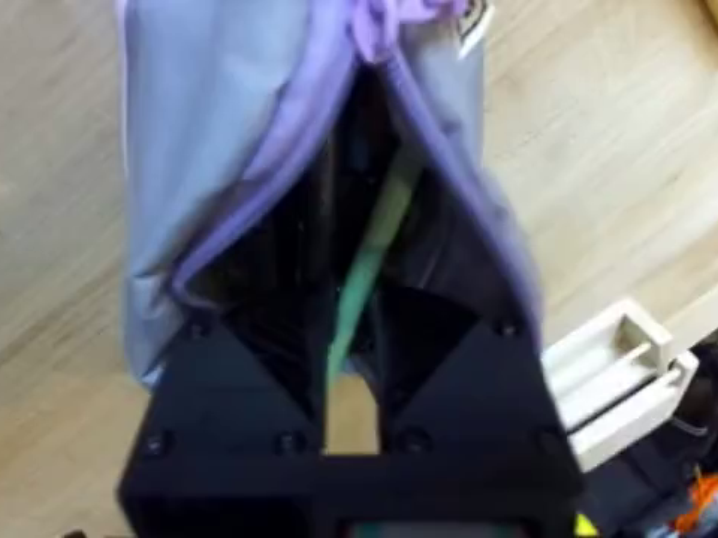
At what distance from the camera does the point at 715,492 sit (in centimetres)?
331.8

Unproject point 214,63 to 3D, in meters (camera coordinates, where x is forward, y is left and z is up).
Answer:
(0.125, 0.033, 0.048)

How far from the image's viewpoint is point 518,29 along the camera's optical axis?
213mm

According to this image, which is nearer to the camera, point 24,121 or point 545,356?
point 24,121

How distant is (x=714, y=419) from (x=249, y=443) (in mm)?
3237

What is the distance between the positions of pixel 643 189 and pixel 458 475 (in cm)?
27.7

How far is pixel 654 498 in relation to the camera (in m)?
1.088

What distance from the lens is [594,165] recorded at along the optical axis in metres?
0.287

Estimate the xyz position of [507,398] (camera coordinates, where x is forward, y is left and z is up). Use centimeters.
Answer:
(12.3, -3.3, -2.9)

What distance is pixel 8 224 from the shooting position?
0.175m

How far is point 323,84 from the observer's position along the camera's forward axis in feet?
0.383

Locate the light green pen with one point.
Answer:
[367,277]

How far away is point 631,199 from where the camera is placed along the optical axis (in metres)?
0.324

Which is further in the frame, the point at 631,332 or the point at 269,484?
the point at 631,332

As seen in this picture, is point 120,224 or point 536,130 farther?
point 536,130

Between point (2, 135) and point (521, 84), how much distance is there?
19.2 centimetres

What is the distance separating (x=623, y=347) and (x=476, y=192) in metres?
0.321

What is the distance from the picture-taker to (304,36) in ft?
0.373
